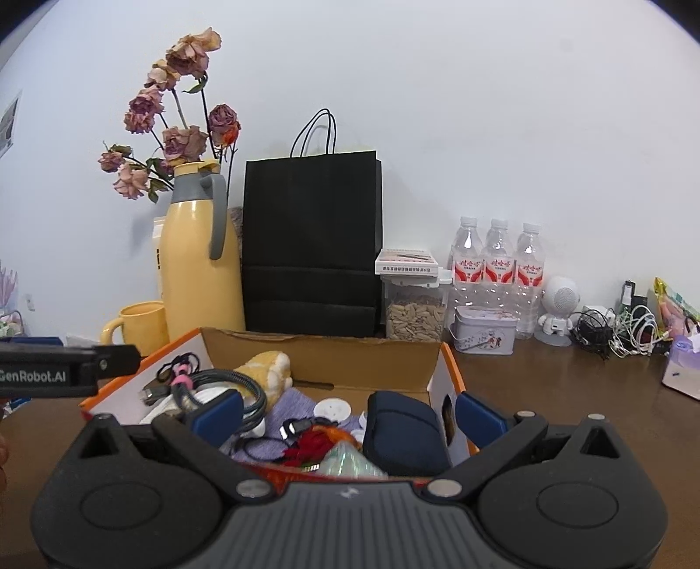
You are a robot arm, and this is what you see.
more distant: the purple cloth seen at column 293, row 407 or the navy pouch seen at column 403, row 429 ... the purple cloth
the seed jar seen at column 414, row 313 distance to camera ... 0.526m
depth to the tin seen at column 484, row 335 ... 0.506m
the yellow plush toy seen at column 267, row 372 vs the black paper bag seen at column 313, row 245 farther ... the black paper bag
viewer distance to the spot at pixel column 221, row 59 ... 0.561m
